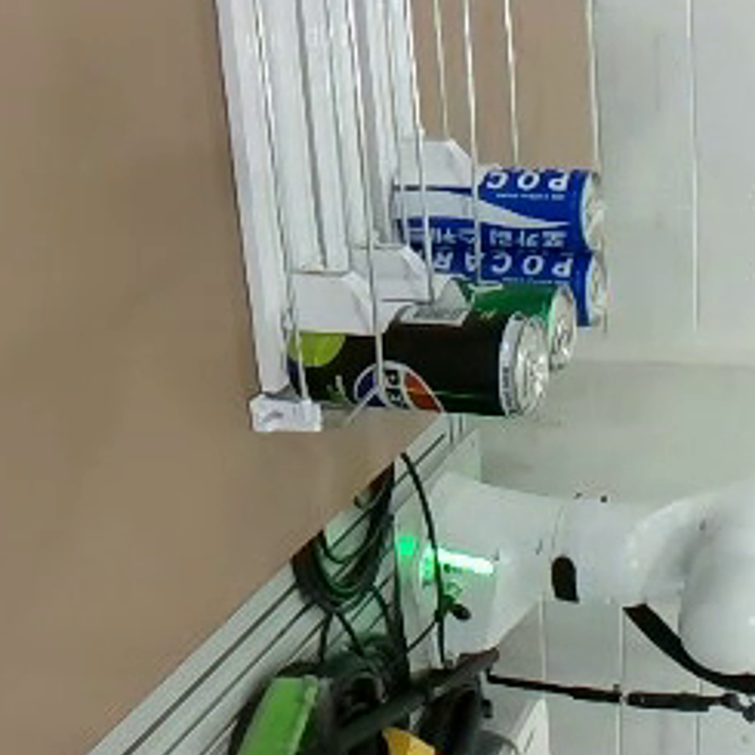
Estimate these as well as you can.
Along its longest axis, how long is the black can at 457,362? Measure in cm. 13.5
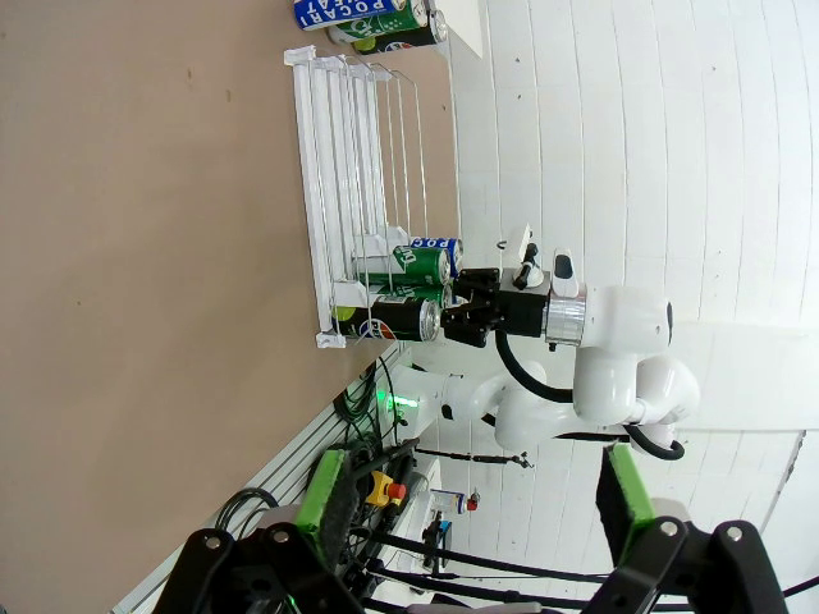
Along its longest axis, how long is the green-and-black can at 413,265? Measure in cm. 12.9
